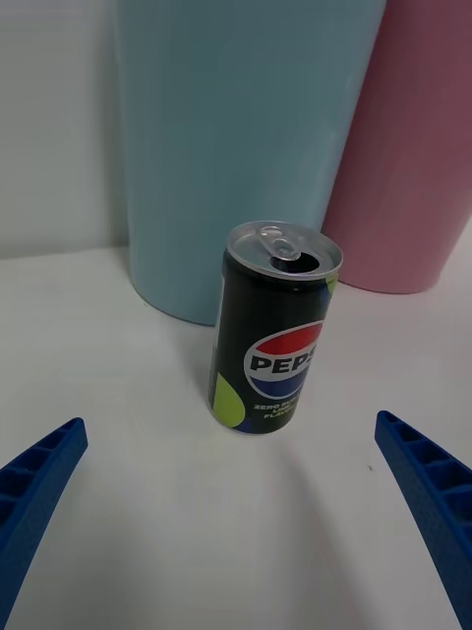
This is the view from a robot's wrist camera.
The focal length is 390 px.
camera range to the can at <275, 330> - 16.6 cm
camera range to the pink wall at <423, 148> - 27.6 cm
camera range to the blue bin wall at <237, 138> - 20.9 cm
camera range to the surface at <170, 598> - 14.4 cm
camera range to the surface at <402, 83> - 26.0 cm
